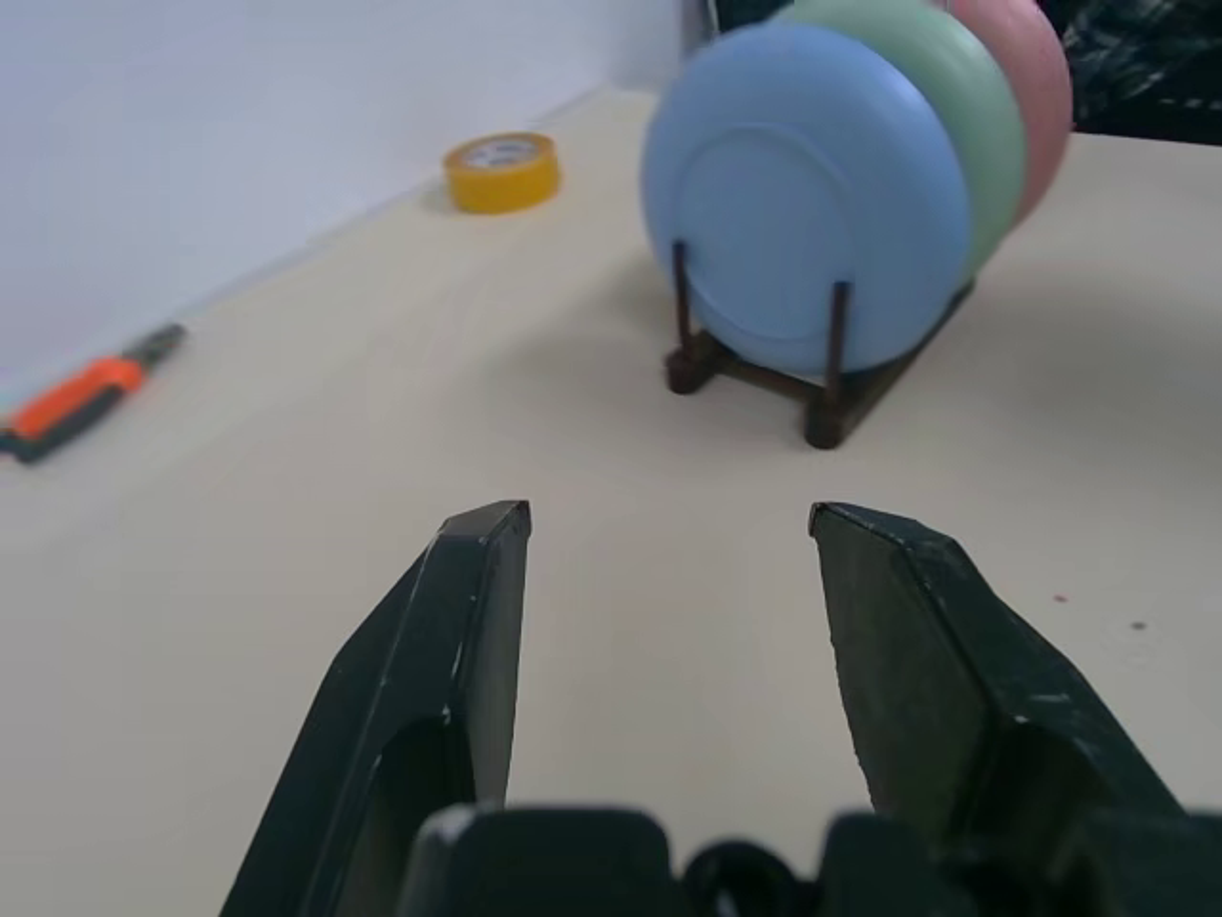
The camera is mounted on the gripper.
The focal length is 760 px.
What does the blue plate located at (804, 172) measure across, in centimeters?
13.9 cm
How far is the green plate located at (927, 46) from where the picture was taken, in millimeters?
324 mm
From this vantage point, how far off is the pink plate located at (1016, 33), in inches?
14.2 in
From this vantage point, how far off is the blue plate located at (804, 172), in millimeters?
335 mm
